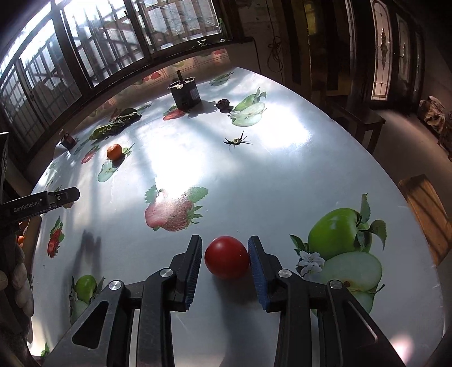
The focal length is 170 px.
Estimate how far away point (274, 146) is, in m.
0.189
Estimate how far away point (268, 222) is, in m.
0.140
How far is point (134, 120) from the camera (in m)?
0.394
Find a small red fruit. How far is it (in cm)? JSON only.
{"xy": [226, 259], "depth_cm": 10.5}
